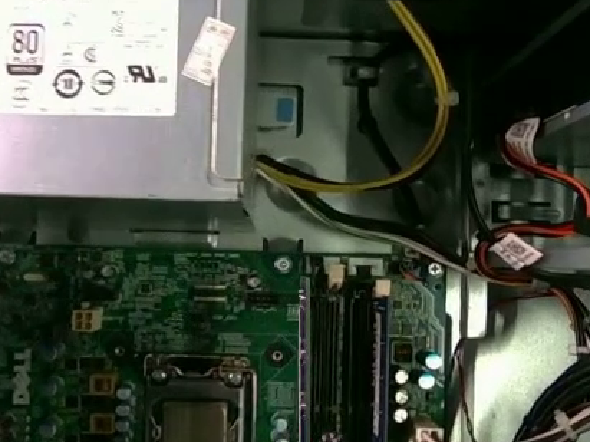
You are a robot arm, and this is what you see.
Is it pixel [45, 181] or pixel [270, 13] that's closer to the camera? Answer: pixel [45, 181]
What's the camera's distance to pixel [468, 386]? Answer: 11.2 inches
Give me the difference in range between pixel [61, 431] and pixel [115, 111], the first being farther. Answer: 5.1 inches
what is distance of pixel [528, 289] to the camera Answer: 11.4 inches
camera to pixel [315, 368] distance pls Answer: 10.4 inches
